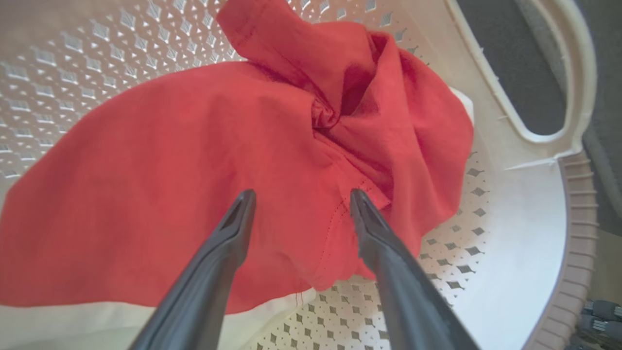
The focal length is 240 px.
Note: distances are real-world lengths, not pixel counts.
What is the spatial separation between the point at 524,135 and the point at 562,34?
0.168 feet

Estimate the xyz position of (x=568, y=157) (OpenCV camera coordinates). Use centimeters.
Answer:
(13.4, -0.5, 11.6)

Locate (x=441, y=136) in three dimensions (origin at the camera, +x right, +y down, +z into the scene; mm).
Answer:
(72, -17, 128)

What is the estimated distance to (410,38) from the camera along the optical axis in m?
0.144

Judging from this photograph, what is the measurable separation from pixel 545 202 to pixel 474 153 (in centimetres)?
4.5

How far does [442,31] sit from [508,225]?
12.0cm

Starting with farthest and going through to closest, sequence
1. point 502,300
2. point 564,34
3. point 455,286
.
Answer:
point 455,286
point 502,300
point 564,34

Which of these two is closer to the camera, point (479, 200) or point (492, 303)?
point (492, 303)

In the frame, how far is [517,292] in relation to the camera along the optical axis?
116mm

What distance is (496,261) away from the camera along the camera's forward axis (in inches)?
5.23

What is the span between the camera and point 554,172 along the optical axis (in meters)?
0.120

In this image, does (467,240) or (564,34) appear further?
(467,240)

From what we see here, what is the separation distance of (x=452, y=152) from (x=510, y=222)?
5.8 cm

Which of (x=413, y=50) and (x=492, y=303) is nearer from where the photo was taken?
(x=492, y=303)

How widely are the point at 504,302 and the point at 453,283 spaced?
1.10 inches

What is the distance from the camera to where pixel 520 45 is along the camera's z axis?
11.4 centimetres

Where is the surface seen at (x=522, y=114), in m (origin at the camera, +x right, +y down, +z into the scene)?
(0.115, -0.029, 0.124)

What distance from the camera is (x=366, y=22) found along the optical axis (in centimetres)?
15.2

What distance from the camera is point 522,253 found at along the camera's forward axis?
0.125 meters

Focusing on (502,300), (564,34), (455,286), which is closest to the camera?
(564,34)

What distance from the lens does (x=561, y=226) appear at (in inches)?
4.59

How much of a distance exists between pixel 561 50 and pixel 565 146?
4.8 centimetres

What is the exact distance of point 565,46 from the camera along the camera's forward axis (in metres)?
0.099
